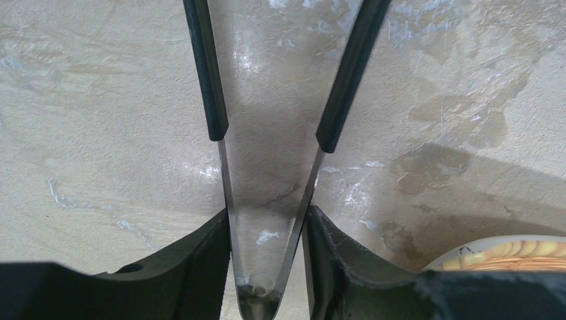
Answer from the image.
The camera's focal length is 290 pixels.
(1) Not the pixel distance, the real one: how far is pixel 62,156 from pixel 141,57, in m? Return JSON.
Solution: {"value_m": 0.066}
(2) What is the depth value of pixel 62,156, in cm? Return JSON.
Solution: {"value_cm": 14.0}
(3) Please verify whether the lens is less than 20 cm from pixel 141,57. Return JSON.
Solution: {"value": true}
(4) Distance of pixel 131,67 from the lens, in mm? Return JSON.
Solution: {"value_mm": 125}
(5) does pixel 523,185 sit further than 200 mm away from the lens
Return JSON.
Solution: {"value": false}
